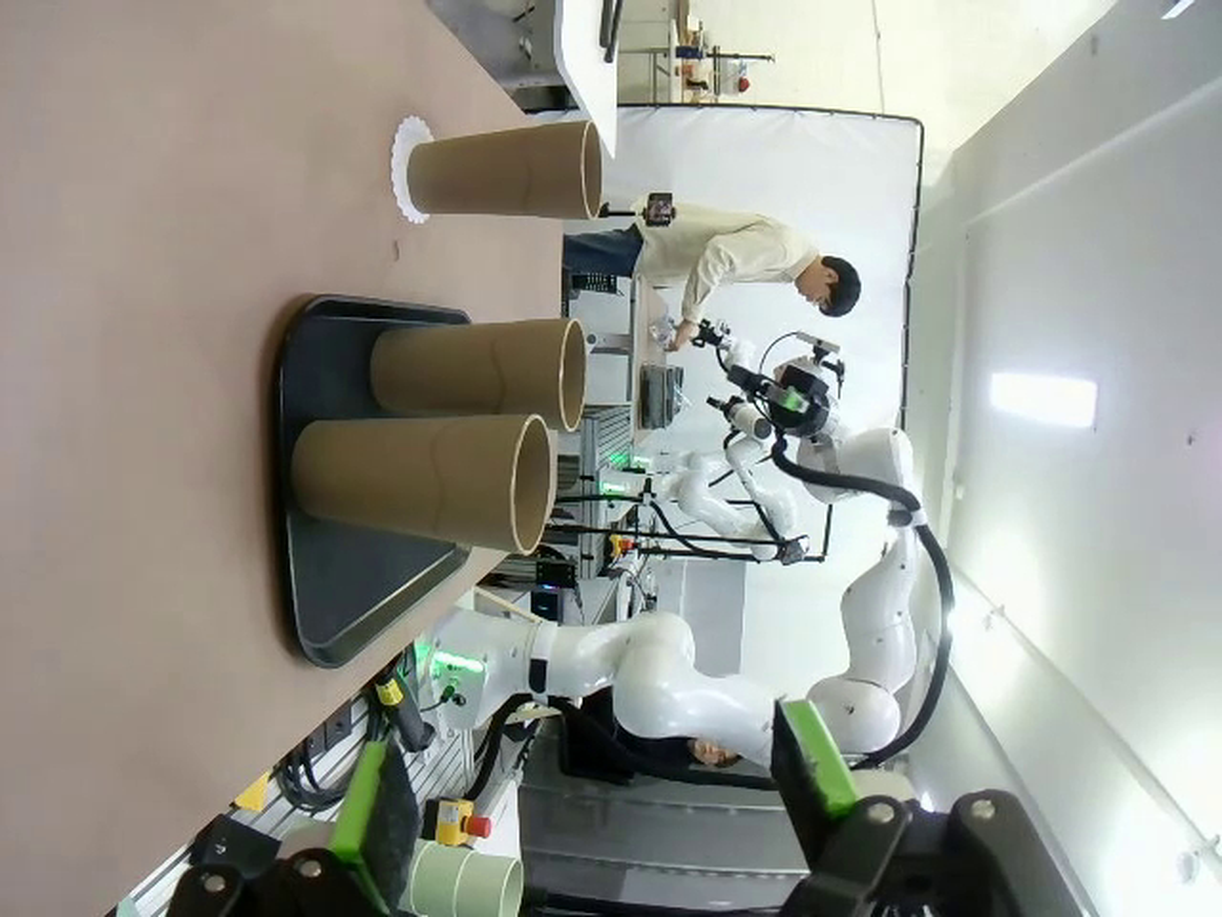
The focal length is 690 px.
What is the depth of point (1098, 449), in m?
2.101
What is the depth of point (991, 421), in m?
3.150
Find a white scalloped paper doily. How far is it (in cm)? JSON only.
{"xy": [413, 132], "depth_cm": 54.0}
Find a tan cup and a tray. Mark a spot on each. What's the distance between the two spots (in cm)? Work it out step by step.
Tan cup: pixel (516, 367), depth ≈ 47.8 cm
Tray: pixel (350, 577), depth ≈ 50.0 cm
Offset in the image plane ≈ 20.2 cm
Depth offset = 50.0 - 47.8 = 2.2 cm
Distance = √(offset in the image plane² + depth offset²) = √(20.2² + 2.2²) = 20.3 cm
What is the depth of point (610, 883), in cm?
323.2
